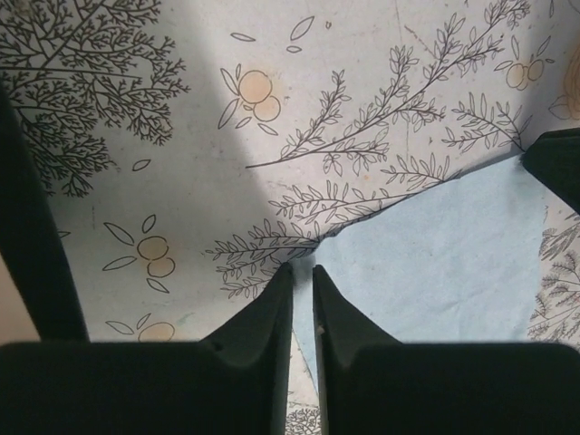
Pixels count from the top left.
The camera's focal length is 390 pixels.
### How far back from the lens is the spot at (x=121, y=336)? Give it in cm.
14

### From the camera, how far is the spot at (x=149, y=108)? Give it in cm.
11

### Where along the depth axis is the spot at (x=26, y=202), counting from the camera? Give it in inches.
3

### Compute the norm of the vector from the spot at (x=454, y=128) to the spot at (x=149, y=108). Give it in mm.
111

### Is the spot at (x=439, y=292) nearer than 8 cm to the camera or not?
No.

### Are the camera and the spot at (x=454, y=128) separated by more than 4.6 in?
Yes.

